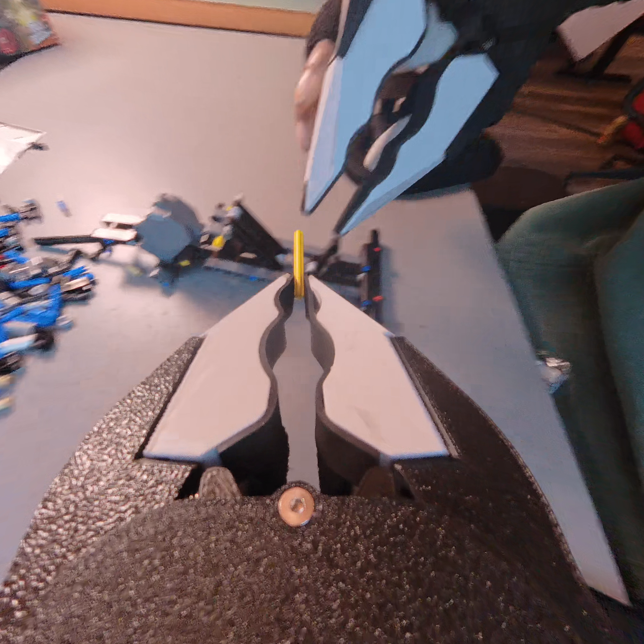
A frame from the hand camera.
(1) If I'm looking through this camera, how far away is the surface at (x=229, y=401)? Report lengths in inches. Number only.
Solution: 3.0
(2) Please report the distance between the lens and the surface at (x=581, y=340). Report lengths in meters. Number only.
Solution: 0.222
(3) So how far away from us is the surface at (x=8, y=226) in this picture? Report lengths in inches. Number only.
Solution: 9.0
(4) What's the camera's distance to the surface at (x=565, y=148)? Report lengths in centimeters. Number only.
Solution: 183.4
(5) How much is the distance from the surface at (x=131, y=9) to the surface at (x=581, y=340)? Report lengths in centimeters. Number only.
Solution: 77.8
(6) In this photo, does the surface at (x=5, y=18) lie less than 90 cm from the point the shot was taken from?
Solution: yep
